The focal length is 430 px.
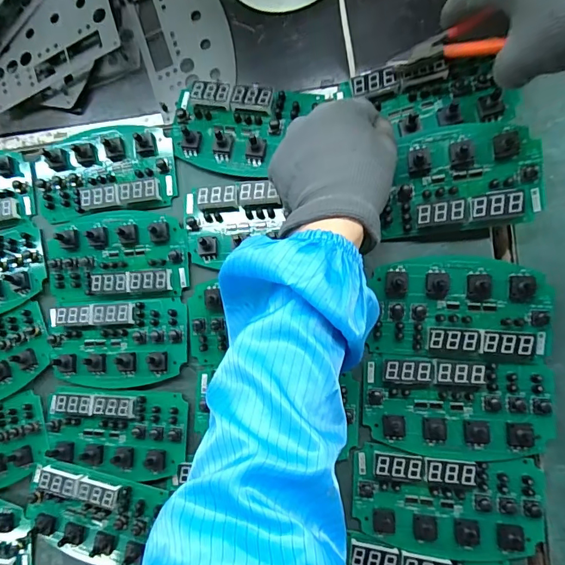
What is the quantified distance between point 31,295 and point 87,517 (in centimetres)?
22.8

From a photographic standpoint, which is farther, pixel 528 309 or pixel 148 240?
pixel 148 240

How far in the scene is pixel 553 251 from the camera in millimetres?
383

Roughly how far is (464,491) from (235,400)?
0.778 ft

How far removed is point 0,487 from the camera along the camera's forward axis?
40.3cm

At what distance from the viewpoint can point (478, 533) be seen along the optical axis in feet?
1.110

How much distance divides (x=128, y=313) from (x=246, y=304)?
0.134 meters

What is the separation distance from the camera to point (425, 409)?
1.190ft

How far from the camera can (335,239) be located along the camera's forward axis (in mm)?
276

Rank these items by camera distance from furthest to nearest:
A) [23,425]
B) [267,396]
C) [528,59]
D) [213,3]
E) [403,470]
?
[213,3] → [23,425] → [403,470] → [528,59] → [267,396]

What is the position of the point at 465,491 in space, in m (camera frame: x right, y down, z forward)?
(0.150, 0.174, 0.350)

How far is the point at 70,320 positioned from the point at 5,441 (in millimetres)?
142

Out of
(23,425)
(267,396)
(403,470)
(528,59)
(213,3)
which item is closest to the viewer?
(267,396)

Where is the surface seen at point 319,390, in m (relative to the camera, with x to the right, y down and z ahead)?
(0.020, 0.062, 0.238)

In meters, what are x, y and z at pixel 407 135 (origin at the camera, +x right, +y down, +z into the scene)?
(0.104, -0.123, 0.382)

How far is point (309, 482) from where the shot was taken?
0.688 feet

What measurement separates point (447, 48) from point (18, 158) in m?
0.414

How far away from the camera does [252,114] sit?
1.332 ft

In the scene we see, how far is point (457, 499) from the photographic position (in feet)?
1.149

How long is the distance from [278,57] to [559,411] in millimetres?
405

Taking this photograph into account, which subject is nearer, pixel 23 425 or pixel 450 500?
pixel 450 500

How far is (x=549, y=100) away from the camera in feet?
1.302
